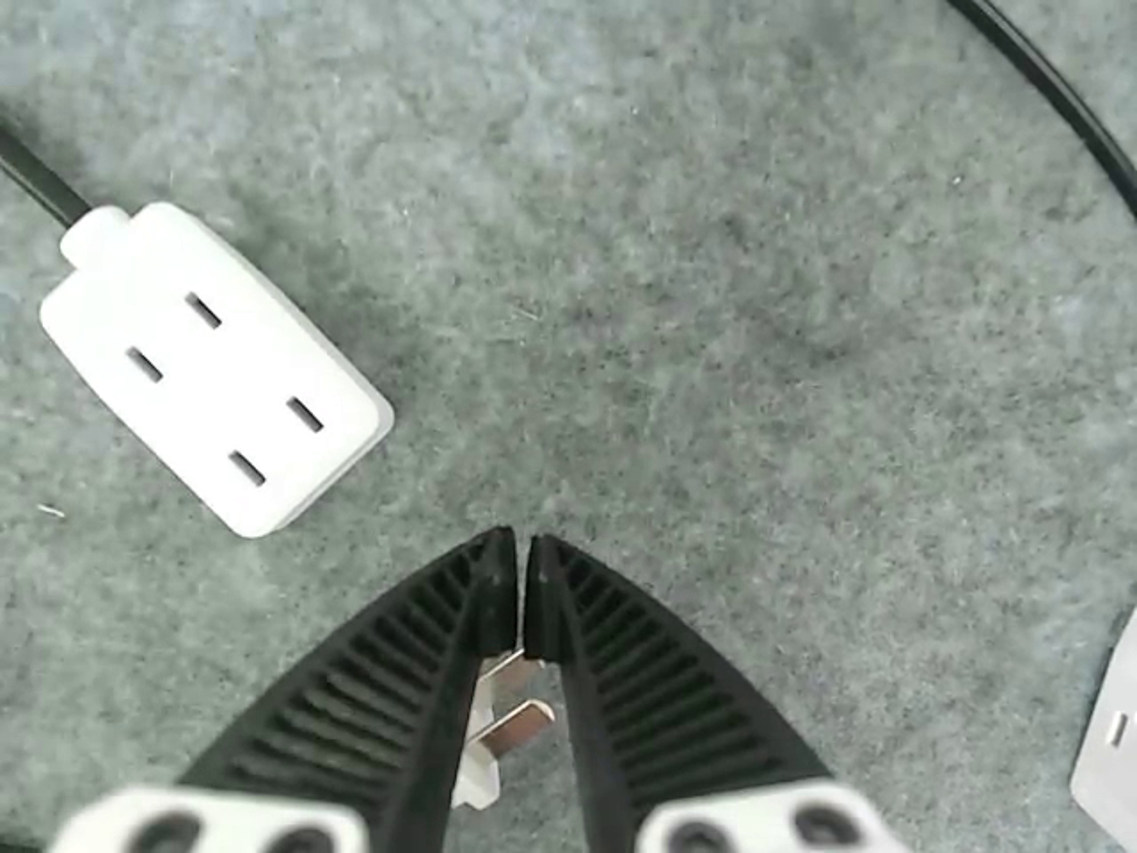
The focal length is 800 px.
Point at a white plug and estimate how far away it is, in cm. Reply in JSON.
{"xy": [187, 342], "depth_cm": 12.6}
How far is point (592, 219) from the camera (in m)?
0.149
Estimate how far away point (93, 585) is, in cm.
14.1
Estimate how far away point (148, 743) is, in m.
0.143
